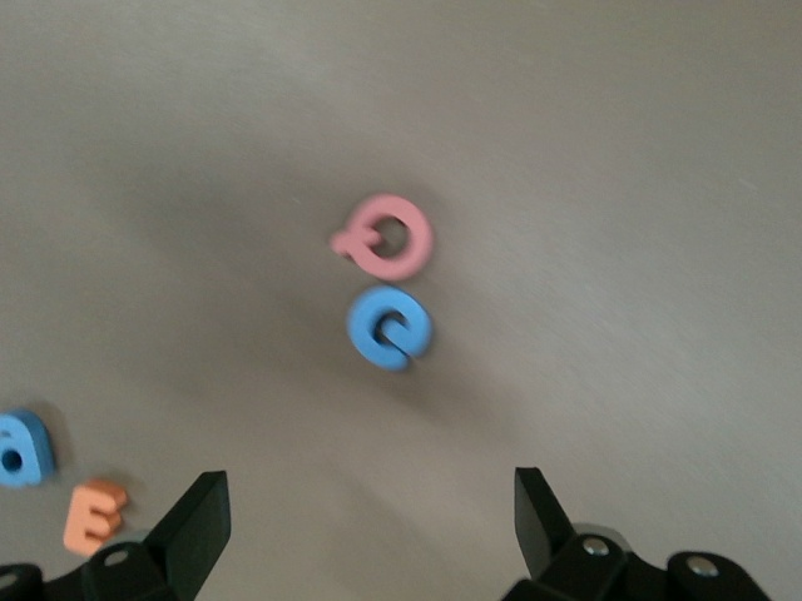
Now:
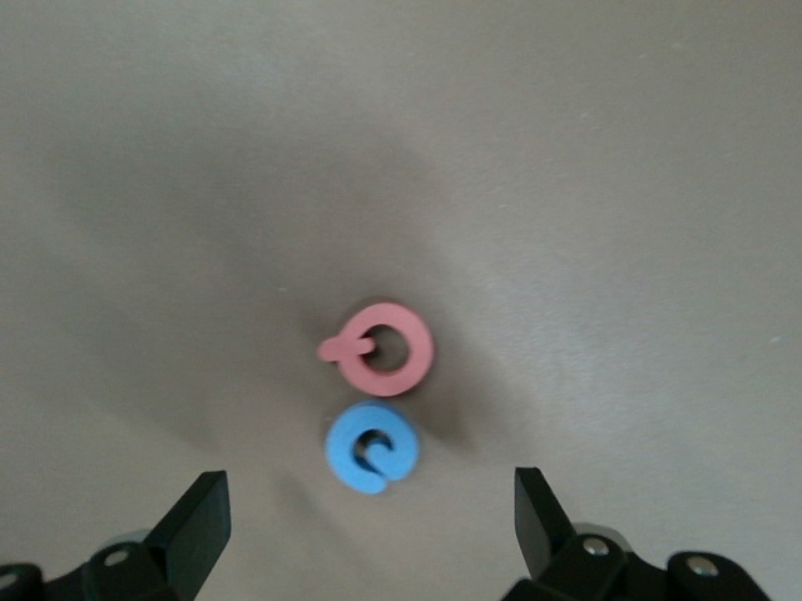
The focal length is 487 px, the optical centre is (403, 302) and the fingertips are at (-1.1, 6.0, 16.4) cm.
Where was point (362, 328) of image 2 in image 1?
[367, 220]
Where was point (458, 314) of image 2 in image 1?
[450, 201]
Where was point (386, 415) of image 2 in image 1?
[397, 296]
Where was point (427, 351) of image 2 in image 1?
[427, 236]
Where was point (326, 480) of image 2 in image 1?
[353, 362]
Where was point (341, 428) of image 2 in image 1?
[358, 312]
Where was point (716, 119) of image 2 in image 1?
out of view
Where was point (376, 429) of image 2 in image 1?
[390, 312]
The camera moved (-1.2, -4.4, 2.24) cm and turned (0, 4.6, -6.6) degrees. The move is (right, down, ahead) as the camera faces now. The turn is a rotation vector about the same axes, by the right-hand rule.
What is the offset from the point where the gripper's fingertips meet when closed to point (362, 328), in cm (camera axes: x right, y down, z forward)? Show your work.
Same point in image 1: (367, 220)
Lens distortion: small
With the camera's turn undone = (367, 220) rotated by (0, -4.6, 6.6) degrees = (337, 213)
Disparity in y = 213 - 328 = -115 px
Pixels from centre = 213 - 302 = -89 px
Depth = (focal length · move down - pixels from centre · move ahead) / disparity = (487 · (-4.4) - (-89) · 2.24) / (-115) = (-2142.8 - (-199.36)) / (-115) = -1943.44 / (-115) = 16.9 cm
Right of the camera = (x - centre x) · depth / focal length = (362 - 403) · 16.9 / 487 = -1.4 cm
Down from the camera = (y - centre y) · depth / focal length = (328 - 302) · 16.9 / 487 = 0.9 cm
Offset = (right, down, depth) - fingertips = (-1.4, 0.9, 16.9) - (-1.1, 6.0, 16.4) = (-0.3, -5.1, 0.5) cm
Would the fingertips close on that exact spot? no
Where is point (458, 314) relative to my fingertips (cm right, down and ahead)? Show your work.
Same point in image 1: (450, 201)
Lens distortion: small
With the camera's turn undone = (450, 201) rotated by (0, -4.6, 6.6) degrees = (422, 205)
Disparity in y = 205 - 314 = -109 px
Pixels from centre = 205 - 302 = -97 px
Depth = (focal length · move down - pixels from centre · move ahead) / disparity = (487 · (-4.4) - (-97) · 2.24) / (-109) = (-2142.8 - (-217.28)) / (-109) = -1925.52 / (-109) = 17.7 cm
Right of the camera = (x - centre x) · depth / focal length = (458 - 403) · 17.7 / 487 = 2.0 cm
Down from the camera = (y - centre y) · depth / focal length = (314 - 302) · 17.7 / 487 = 0.4 cm
Offset = (right, down, depth) - fingertips = (2.0, 0.4, 17.7) - (-1.1, 6.0, 16.4) = (3.1, -5.6, 1.3) cm
Would the fingertips close on that exact spot? no
